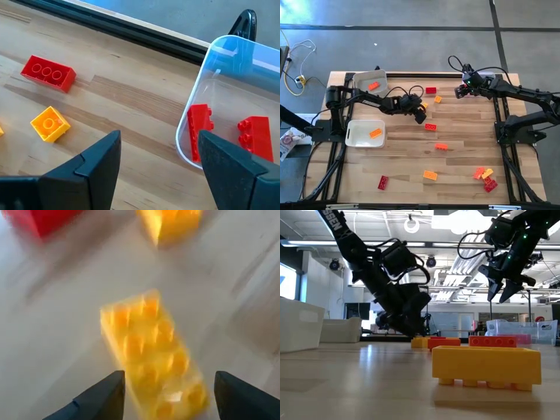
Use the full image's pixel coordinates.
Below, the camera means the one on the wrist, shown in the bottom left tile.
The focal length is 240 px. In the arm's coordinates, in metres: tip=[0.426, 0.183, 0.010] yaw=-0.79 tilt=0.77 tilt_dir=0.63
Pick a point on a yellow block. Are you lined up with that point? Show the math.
Yellow block: pixel (152, 357)
Going straight down, the gripper lands at: (173, 385)
Gap right in the image: about -0.010 m
Gap up in the image: about 0.014 m
Image right, in the arm's axes = (cos(yaw), sin(yaw)) = (cos(-0.79), sin(-0.79)) = (0.704, -0.710)
Image up, in the arm's axes = (-sin(yaw), cos(yaw)) = (0.710, 0.704)
Move = gap right * image right + gap up * image up = -0.010 * (0.704, -0.710) + 0.014 * (0.710, 0.704) = (0.003, 0.017) m
Target = tip + move = (0.426, 0.183) + (0.003, 0.017) = (0.429, 0.200) m
Distance to move = sqrt(0.003^2 + 0.017^2) = 0.017 m
Lined up (within 0.02 m)? 0.017 < 0.02, so yes
